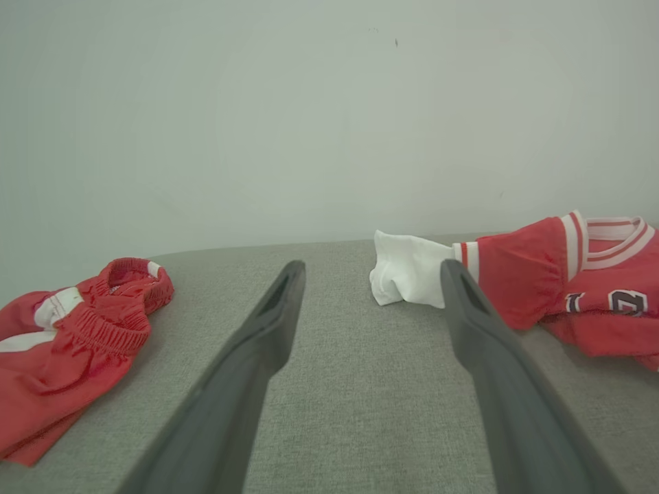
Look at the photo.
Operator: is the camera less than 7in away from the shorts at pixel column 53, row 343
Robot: no
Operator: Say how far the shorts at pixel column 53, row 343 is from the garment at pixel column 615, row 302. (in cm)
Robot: 40.8cm
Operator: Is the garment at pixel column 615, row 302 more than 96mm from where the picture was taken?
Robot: yes
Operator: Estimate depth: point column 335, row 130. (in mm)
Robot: 569mm
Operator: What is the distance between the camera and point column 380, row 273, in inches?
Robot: 11.8in
